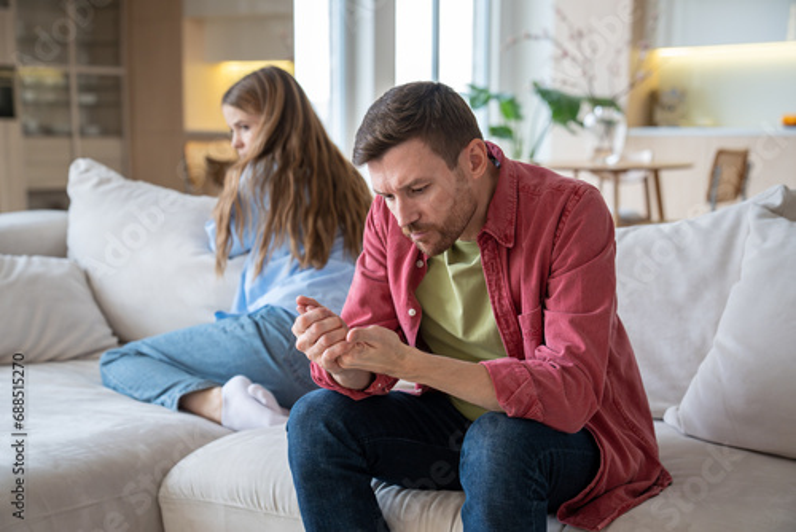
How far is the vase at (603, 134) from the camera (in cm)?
508.6
